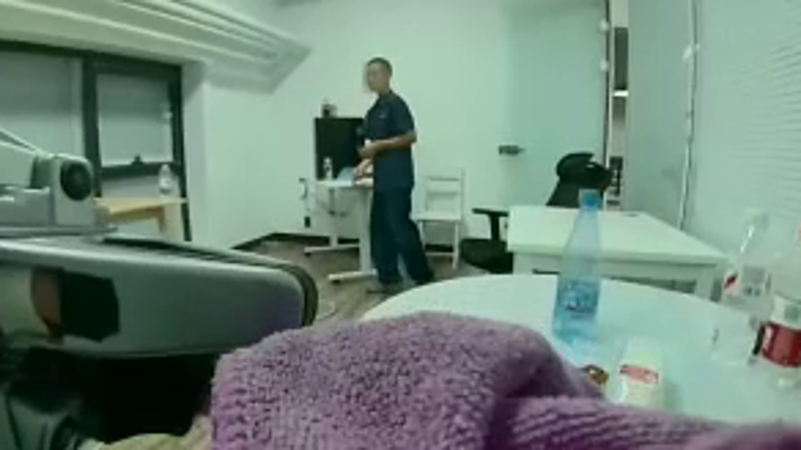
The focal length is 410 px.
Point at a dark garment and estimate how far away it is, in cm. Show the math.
Location: (399, 251)
Edge pixels: (393, 191), (403, 267)
Size in pixels = √((403 - 393)² + (267 - 191)²) = 77 px
Real size ≈ 58.2 cm
Distance = focal length × real size / size in pixels = 410 × 58.2 / 77 = 309.9 cm
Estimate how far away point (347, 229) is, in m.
3.824
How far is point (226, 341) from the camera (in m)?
0.114
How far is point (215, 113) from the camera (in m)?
3.476
